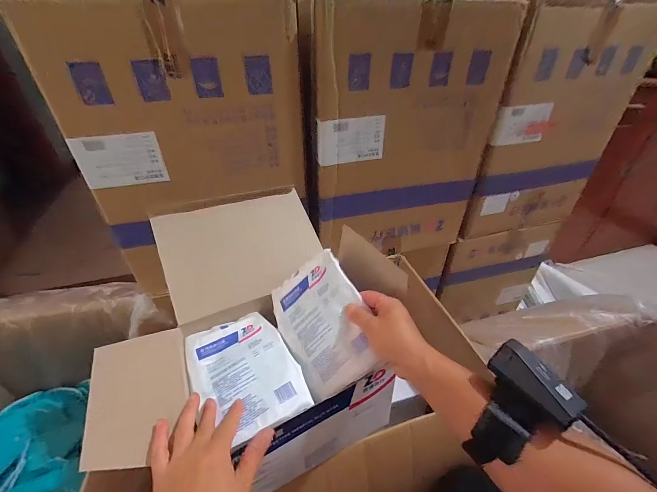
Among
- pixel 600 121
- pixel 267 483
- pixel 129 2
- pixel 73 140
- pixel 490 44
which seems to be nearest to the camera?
pixel 267 483

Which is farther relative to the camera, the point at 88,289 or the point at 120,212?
the point at 88,289

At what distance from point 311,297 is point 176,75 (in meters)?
0.418

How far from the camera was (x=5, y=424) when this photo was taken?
0.749 metres

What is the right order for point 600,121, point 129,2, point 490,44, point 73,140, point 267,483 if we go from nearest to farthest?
point 267,483 < point 129,2 < point 73,140 < point 490,44 < point 600,121

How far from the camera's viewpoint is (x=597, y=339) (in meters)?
0.747

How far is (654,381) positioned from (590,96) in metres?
0.703

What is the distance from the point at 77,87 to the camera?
18.71 inches

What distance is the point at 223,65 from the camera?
20.31 inches

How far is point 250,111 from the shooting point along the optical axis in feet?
1.862

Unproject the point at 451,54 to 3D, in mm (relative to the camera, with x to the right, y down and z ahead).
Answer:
(242, -377, 611)

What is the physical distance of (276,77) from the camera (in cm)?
54.7

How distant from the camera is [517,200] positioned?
912mm

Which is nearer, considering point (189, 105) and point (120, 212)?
point (189, 105)

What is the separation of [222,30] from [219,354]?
0.494m

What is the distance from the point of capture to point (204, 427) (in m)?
0.339

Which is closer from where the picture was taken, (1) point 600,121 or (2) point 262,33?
(2) point 262,33

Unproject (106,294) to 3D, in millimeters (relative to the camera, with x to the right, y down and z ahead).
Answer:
(-535, 118, 752)

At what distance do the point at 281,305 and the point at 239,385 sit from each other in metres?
0.124

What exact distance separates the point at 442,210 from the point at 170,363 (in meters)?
0.717

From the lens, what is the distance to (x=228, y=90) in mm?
538

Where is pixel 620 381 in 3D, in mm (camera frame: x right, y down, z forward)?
(712, 332, 760)

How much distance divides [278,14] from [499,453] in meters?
0.630
